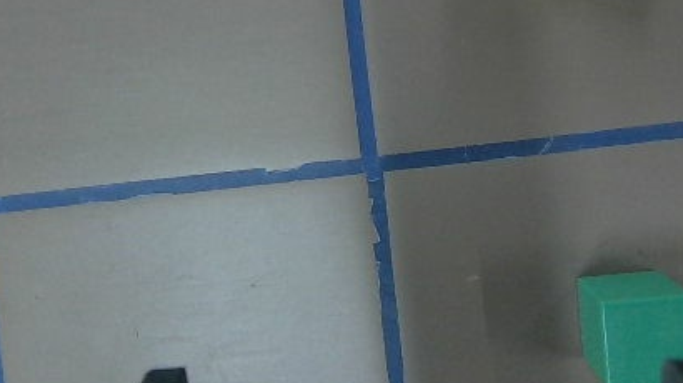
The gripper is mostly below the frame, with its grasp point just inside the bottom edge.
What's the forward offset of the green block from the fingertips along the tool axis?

9.4 inches along the approach axis.

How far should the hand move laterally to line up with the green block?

Close to 5.2 inches to the right.

